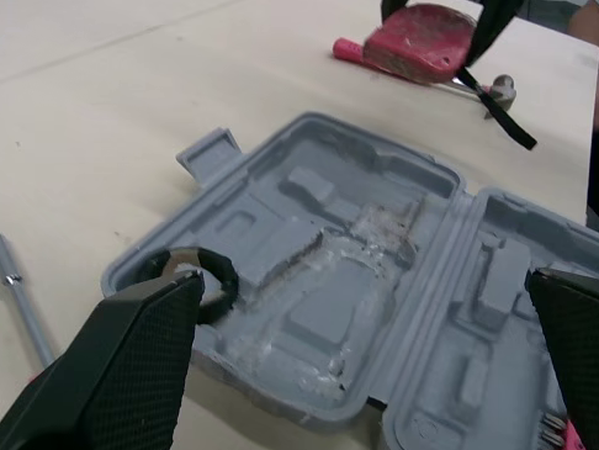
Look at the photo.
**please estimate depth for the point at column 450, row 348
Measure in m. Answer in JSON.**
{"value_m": 0.216}

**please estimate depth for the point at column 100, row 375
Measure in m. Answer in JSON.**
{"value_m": 0.063}

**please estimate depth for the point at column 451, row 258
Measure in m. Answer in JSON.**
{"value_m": 0.252}

